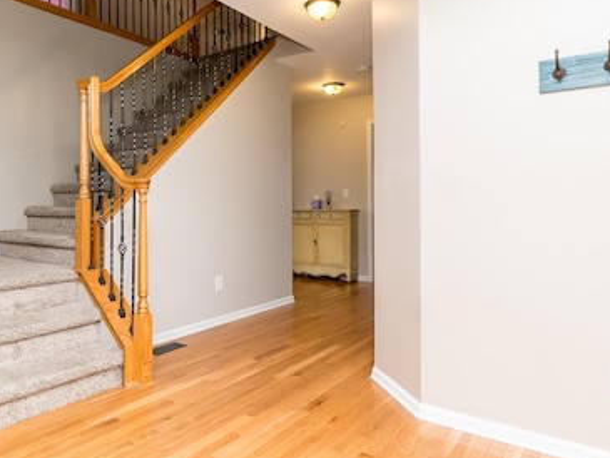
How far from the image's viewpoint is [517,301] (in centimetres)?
228

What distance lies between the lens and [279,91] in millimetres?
4803

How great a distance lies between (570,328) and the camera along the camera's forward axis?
2.18m

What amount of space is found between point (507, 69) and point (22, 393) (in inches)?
103

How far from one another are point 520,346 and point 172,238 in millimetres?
2335

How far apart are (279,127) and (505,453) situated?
3437 mm

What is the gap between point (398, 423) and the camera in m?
2.40

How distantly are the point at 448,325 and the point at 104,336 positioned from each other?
1.88m

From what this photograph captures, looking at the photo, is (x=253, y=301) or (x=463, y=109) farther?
(x=253, y=301)

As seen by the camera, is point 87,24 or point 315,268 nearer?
point 87,24

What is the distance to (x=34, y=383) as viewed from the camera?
215cm

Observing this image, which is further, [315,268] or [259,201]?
[315,268]

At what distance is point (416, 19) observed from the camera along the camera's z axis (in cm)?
242

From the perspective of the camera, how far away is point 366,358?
3.34 metres

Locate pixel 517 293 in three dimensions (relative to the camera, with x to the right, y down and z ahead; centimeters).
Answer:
(89, 27, 227)

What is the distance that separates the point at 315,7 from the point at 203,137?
1297mm

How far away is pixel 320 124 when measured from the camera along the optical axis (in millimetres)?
7129

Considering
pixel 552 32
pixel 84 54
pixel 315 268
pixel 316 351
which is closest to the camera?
pixel 552 32

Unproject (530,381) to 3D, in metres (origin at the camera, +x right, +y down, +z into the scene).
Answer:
(0.93, 0.64, 2.27)

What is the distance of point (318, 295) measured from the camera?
5561 mm

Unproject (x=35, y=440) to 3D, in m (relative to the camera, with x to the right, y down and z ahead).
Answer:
(-1.16, 0.91, 1.95)

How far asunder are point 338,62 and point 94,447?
4269 millimetres

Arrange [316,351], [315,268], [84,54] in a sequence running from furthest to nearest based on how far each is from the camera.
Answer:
[315,268] → [84,54] → [316,351]
